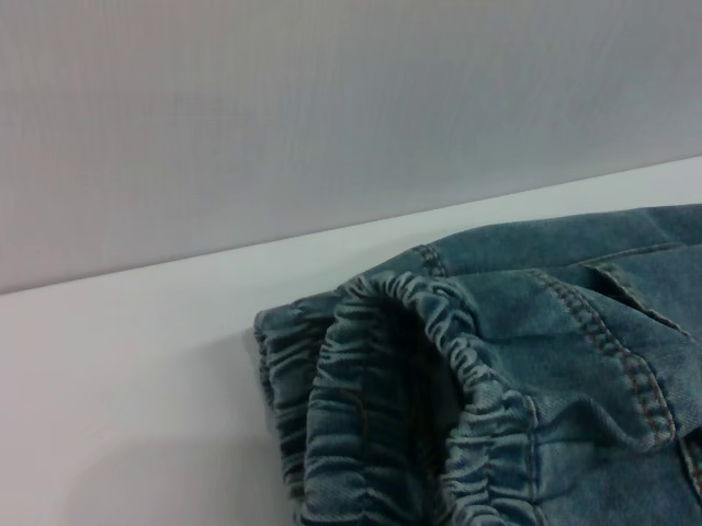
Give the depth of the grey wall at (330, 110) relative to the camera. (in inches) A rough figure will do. 11
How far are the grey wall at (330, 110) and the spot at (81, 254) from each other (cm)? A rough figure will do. 13
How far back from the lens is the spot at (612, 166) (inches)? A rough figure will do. 15
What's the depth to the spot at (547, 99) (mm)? 325
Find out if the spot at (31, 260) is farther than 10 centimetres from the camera Yep.
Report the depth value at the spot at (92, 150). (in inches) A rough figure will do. 10
